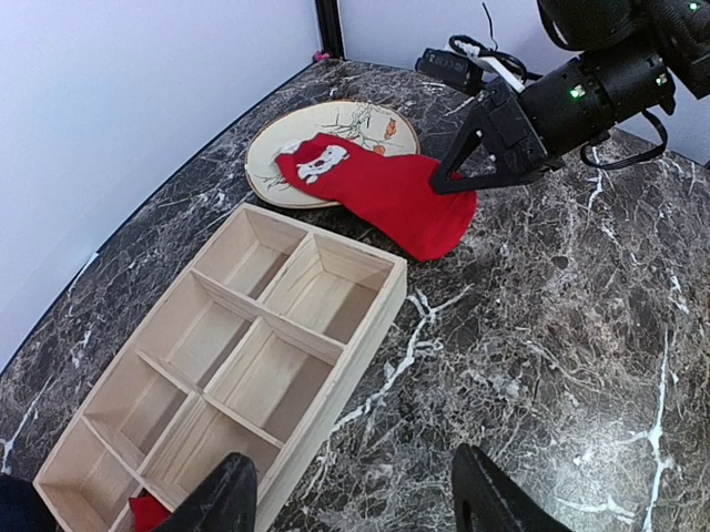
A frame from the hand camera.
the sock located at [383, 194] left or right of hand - Right.
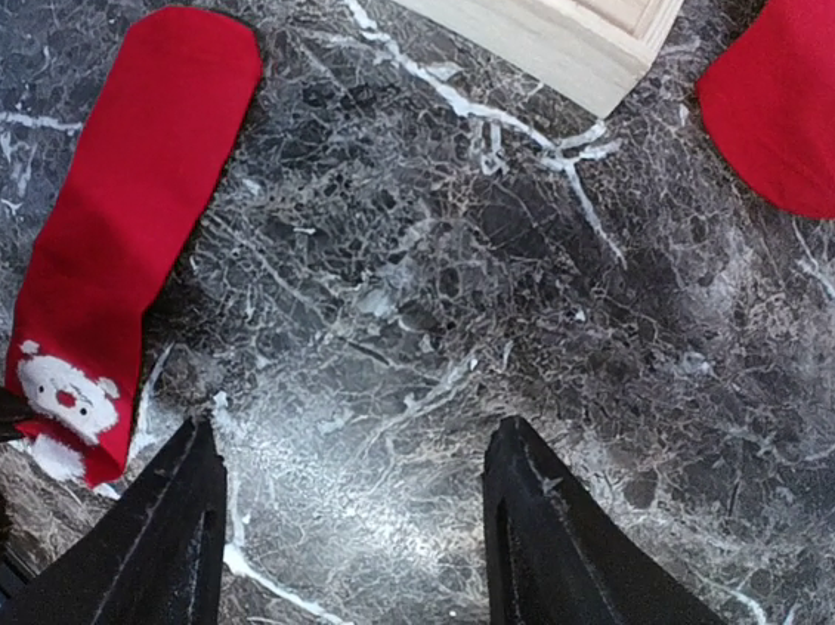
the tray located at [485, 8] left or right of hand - Right.
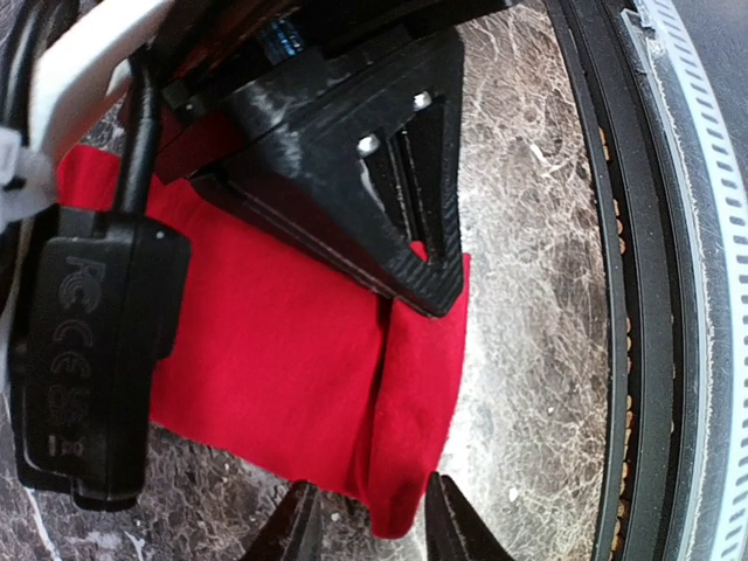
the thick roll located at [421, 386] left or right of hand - Right.
